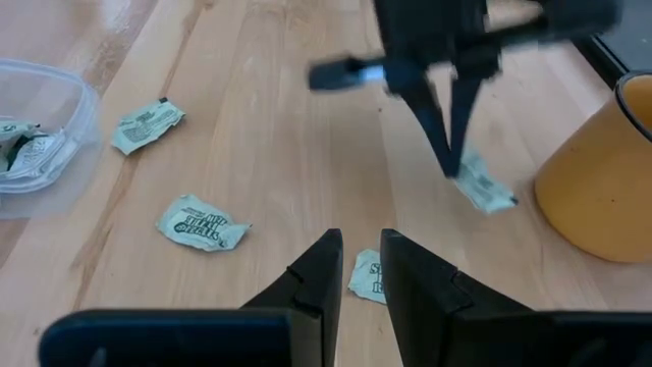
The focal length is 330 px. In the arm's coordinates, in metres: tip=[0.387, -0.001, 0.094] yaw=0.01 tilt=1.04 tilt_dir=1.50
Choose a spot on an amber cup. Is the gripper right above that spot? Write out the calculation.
Amber cup: pixel (606, 184)
Spot straight below the gripper: (323, 326)
Offset right in the picture ~ 0.174 m
Offset up in the picture ~ 0.078 m
Picture right, in the arm's axes = (cos(yaw), sin(yaw)) = (cos(0.01), sin(0.01)) = (1.000, 0.010)
Picture up, in the arm's axes = (-sin(yaw), cos(yaw)) = (-0.010, 1.000)
Move = offset right * picture right + offset up * picture up = 0.174 * (1.000, 0.010) + 0.078 * (-0.010, 1.000) = (0.173, 0.080) m
New position = tip + move = (0.387, -0.001) + (0.173, 0.080) = (0.560, 0.079) m
Distance to move = sqrt(0.173**2 + 0.080**2) = 0.191 m
Lined up (within 0.02 m)? 0.191 >= 0.02, so no
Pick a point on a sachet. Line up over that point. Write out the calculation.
Sachet: pixel (484, 189)
Spot straight below the gripper: (323, 326)
Offset right in the picture ~ 0.104 m
Offset up in the picture ~ 0.083 m
Picture right, in the arm's axes = (cos(yaw), sin(yaw)) = (cos(0.01), sin(0.01)) = (1.000, 0.010)
Picture up, in the arm's axes = (-sin(yaw), cos(yaw)) = (-0.010, 1.000)
Move = offset right * picture right + offset up * picture up = 0.104 * (1.000, 0.010) + 0.083 * (-0.010, 1.000) = (0.103, 0.084) m
New position = tip + move = (0.387, -0.001) + (0.103, 0.084) = (0.490, 0.083) m
Distance to move = sqrt(0.103**2 + 0.084**2) = 0.133 m
Lined up to begin with (within 0.02 m)? 0.133 >= 0.02, so no
